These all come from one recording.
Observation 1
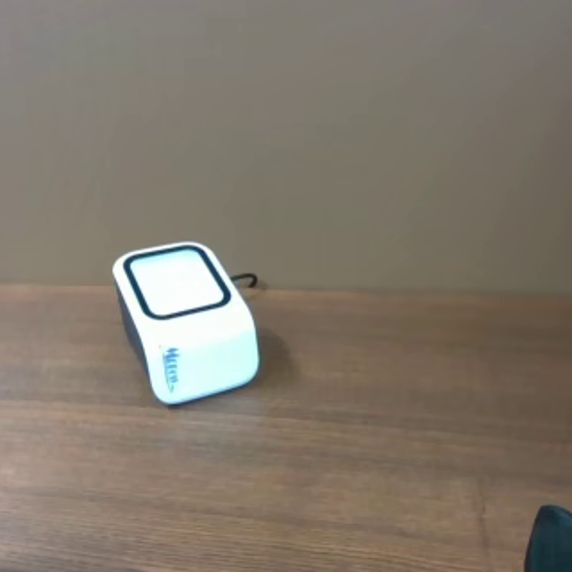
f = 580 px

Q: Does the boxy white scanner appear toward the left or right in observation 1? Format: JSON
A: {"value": "left"}
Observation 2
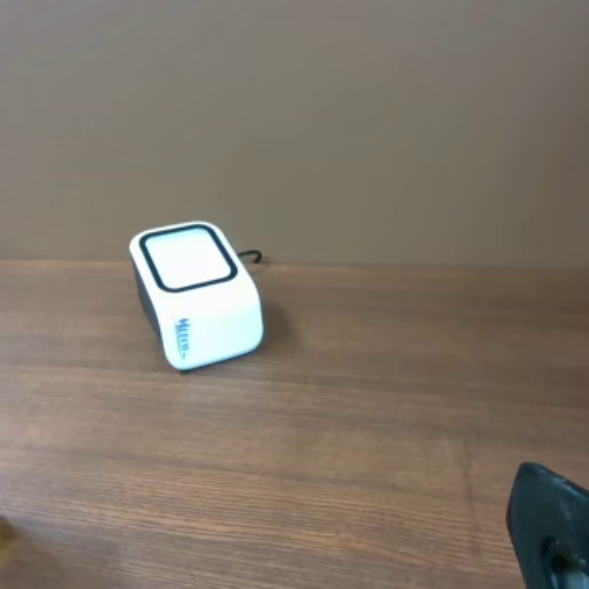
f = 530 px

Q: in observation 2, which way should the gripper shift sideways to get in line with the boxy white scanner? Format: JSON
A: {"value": "left"}
